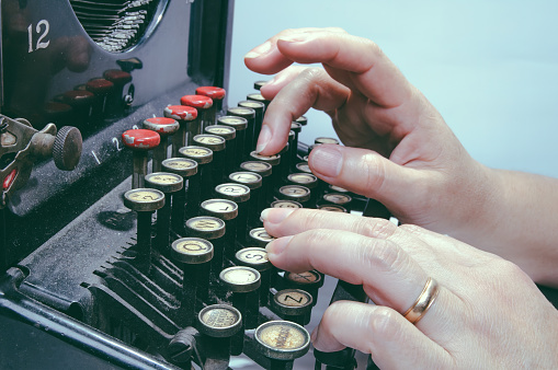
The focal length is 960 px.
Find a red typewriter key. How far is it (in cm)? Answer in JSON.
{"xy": [140, 151], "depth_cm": 41.1}
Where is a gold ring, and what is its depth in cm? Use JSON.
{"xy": [422, 301], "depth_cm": 32.7}
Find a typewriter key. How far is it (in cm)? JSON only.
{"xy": [193, 274], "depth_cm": 37.1}
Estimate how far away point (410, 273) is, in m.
0.328
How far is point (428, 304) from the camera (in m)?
0.327
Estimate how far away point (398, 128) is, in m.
0.423
